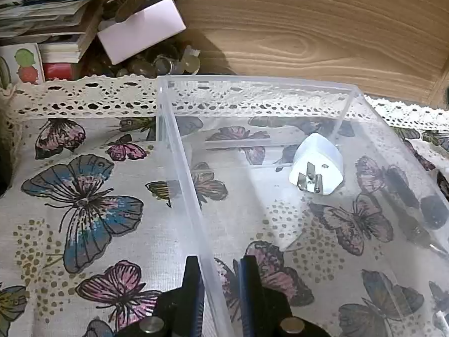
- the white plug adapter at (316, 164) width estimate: 3.9 cm
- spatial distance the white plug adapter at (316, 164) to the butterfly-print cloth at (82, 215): 17.3 cm
